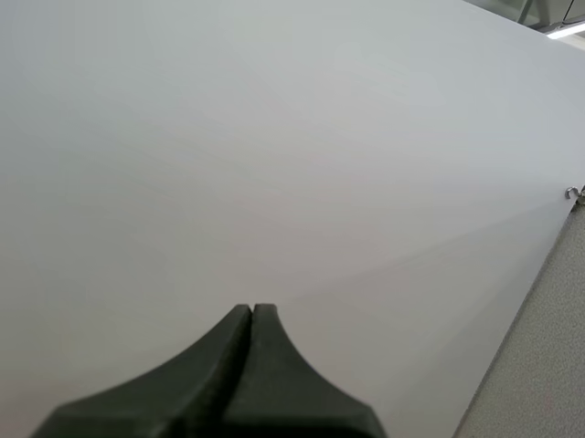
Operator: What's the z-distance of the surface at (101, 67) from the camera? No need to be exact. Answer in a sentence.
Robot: In camera coordinates, the surface at (101, 67) has a depth of 372 millimetres.
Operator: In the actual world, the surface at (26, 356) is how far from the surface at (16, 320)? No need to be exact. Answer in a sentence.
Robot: The surface at (26, 356) and the surface at (16, 320) are 55 millimetres apart.
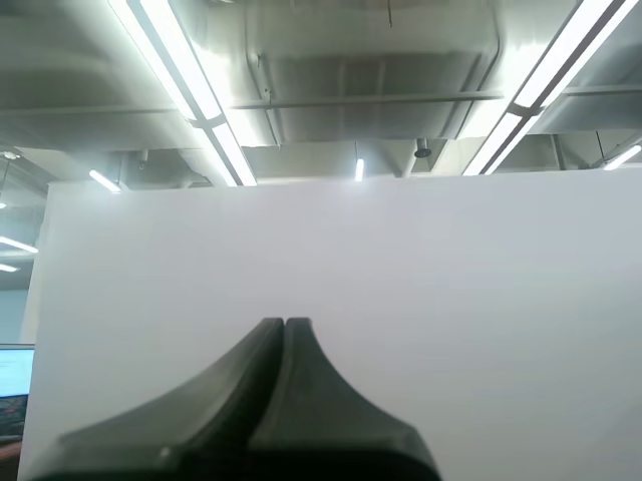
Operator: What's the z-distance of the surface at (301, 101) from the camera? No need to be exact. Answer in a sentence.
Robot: In camera coordinates, the surface at (301, 101) has a depth of 2571 millimetres.
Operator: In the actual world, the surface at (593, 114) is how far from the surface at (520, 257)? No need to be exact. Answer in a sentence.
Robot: The surface at (593, 114) and the surface at (520, 257) are 2720 millimetres apart.
